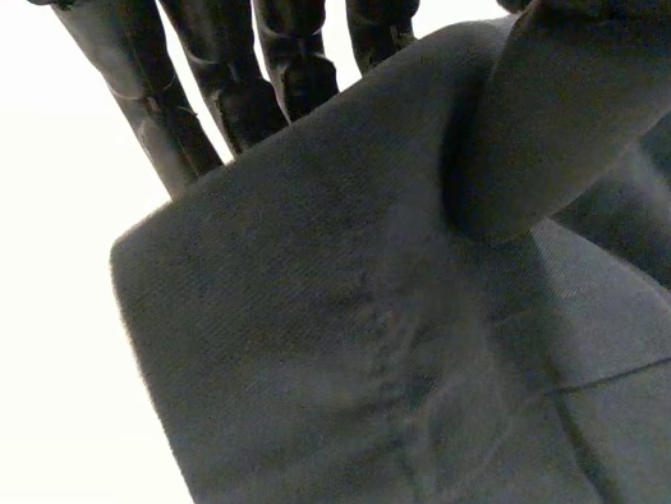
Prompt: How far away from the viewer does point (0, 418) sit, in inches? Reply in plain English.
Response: Point (0, 418) lies at roughly 22.6 inches from the camera.

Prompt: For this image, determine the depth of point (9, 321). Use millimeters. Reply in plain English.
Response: Point (9, 321) is at a depth of 577 millimeters.

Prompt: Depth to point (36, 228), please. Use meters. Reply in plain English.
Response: Looking through the camera, point (36, 228) is about 0.589 meters away.

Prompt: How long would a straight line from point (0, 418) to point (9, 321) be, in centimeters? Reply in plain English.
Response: The distance from point (0, 418) to point (9, 321) is 10.8 centimeters.

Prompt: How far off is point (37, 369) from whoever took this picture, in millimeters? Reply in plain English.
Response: In this image, the depth of point (37, 369) is roughly 590 millimeters.

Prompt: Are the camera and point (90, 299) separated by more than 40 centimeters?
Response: yes

